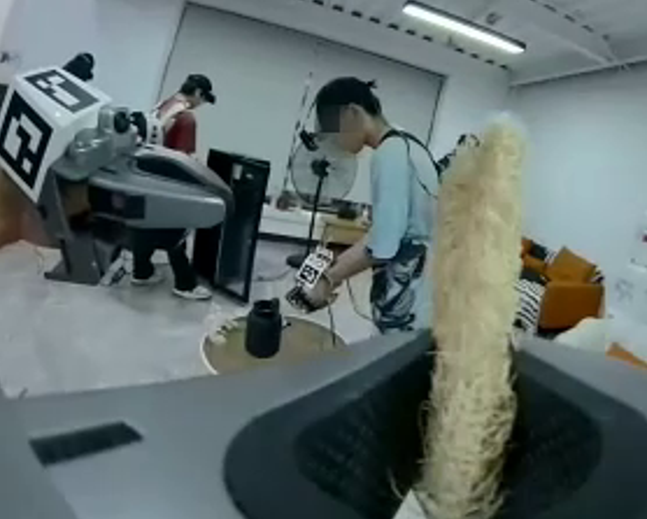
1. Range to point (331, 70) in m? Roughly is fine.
4.2
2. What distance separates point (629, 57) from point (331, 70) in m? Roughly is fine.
3.6
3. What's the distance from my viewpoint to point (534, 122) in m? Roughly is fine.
3.6
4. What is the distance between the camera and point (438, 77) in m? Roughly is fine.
4.2
